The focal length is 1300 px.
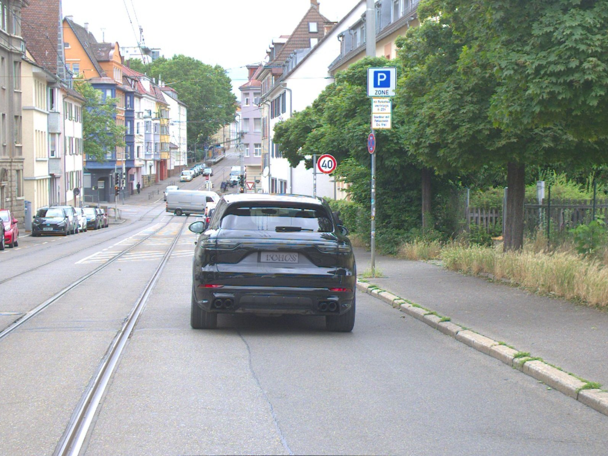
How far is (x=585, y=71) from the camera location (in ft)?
50.1

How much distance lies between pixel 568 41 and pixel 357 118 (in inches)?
740

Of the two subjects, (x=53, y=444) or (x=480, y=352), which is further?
(x=480, y=352)

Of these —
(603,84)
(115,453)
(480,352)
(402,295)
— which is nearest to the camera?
(115,453)

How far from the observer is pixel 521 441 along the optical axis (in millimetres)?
8907

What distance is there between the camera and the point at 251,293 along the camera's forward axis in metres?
14.6

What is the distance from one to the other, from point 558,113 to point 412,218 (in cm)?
1892

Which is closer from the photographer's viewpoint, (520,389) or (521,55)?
(520,389)

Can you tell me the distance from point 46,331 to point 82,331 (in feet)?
1.42

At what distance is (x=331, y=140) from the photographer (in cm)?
4053

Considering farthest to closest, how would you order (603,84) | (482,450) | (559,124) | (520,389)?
(559,124)
(603,84)
(520,389)
(482,450)

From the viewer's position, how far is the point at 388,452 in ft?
26.8

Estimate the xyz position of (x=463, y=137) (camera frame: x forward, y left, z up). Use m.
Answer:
(22.05, -2.70, 1.52)

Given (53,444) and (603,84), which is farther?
(603,84)

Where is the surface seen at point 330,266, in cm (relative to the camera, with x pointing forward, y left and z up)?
(1469, -29, -43)

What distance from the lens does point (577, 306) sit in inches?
720

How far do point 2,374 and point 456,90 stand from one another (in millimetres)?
12302

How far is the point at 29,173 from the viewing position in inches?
3077

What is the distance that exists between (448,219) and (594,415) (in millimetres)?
25815

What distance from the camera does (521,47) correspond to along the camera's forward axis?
16262 mm

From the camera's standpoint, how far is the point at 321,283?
1473cm

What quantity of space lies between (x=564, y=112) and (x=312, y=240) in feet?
11.6

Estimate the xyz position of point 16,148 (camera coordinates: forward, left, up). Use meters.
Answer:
(75.07, 16.63, 4.57)
